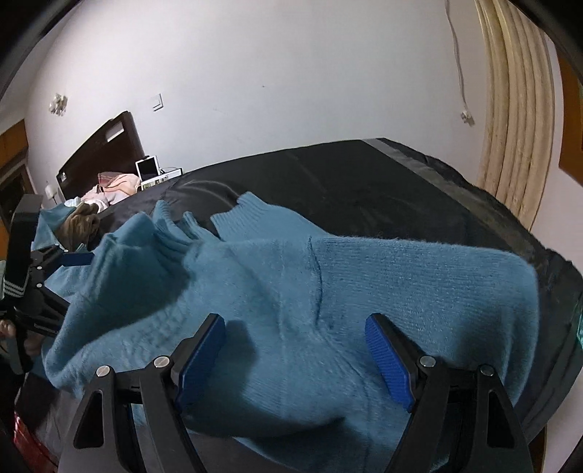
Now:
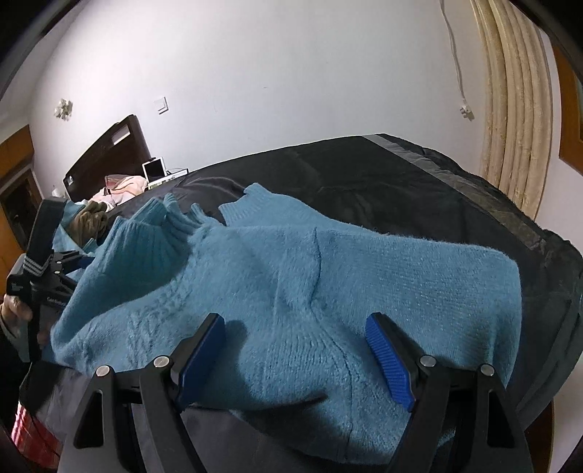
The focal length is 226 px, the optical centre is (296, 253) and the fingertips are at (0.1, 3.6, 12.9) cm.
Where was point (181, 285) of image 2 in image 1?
[176, 308]
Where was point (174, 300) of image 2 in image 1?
[169, 323]
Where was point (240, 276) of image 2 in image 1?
[241, 298]
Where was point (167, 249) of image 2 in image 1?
[158, 273]
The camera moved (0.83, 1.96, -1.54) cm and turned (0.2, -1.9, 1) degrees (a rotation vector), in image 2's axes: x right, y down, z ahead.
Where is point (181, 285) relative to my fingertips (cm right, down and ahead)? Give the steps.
Same point in image 1: (176, 308)
Lens distortion: too large to triangulate
Estimated depth ≈ 15.9 cm
Right of the camera ≈ -9.0 cm
Down from the camera ≈ 2.5 cm
Offset = (right, down, depth) - fingertips = (-9.0, 2.5, 15.9) - (0.1, 3.6, 12.9) = (-9.1, -1.1, 3.0) cm
Would closing now pinch that exact spot? no
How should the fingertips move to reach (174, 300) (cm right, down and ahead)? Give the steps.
Same point in image 1: (169, 323)
Lens distortion: too large to triangulate
Estimated depth ≈ 14.7 cm
Right of the camera ≈ -9.0 cm
Down from the camera ≈ 3.5 cm
Offset = (right, down, depth) - fingertips = (-9.0, 3.5, 14.7) - (0.1, 3.6, 12.9) = (-9.1, -0.1, 1.8) cm
Would closing now pinch that exact spot? no
